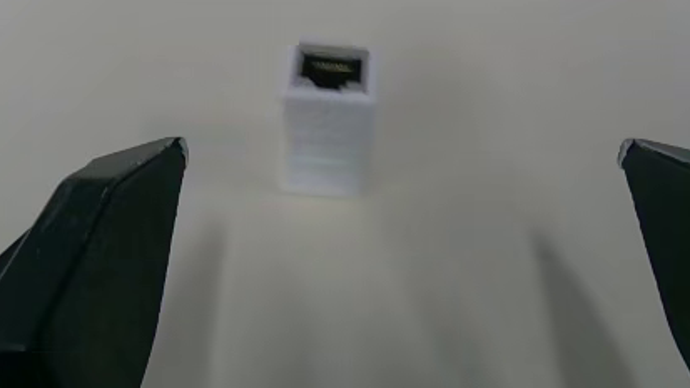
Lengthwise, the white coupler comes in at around 3.5 centimetres.
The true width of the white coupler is 1.9 centimetres.
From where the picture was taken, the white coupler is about 14.2 centimetres away.
